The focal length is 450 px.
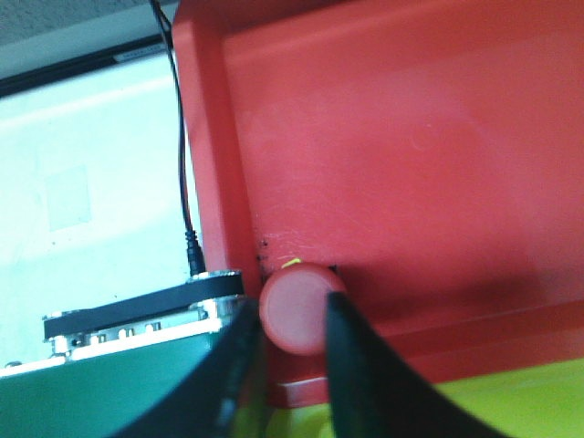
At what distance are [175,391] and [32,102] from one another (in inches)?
12.72

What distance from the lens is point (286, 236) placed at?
271 mm

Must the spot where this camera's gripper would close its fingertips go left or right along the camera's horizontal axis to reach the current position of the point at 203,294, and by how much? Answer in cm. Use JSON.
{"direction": "left", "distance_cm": 4.1}

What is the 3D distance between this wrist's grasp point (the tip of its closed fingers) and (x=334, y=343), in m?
0.03

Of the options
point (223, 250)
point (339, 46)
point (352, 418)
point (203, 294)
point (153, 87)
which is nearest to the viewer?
point (352, 418)

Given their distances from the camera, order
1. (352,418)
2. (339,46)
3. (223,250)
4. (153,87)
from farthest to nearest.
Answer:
(153,87) > (339,46) > (223,250) > (352,418)

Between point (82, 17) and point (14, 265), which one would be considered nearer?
point (82, 17)

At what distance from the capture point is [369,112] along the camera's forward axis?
28.0 cm

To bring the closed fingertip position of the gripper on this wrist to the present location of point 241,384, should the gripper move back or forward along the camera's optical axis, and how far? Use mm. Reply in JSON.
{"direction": "back", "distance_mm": 42}

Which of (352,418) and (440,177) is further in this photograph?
(440,177)

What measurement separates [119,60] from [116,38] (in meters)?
0.02

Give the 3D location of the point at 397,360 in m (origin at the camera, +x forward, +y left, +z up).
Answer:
(0.081, -0.019, -0.027)

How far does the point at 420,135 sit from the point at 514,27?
0.286 feet

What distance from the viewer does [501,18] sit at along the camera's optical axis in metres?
0.28

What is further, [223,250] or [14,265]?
[14,265]

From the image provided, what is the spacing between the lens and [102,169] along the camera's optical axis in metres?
0.31

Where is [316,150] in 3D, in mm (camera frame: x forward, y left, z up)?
(281, -17, 36)

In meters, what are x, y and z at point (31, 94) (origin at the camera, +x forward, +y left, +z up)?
(0.330, 0.187, 0.083)

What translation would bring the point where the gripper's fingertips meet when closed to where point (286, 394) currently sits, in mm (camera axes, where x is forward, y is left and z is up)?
(106, 5, -60)

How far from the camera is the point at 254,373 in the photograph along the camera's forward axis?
0.09 m

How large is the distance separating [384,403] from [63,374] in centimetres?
18.3

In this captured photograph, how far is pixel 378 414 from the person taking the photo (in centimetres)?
6.4

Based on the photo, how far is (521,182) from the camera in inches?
10.03

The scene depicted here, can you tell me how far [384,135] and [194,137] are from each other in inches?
4.51

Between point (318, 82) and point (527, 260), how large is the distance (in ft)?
0.53

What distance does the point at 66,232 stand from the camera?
0.30 metres

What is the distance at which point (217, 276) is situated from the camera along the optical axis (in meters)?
0.20
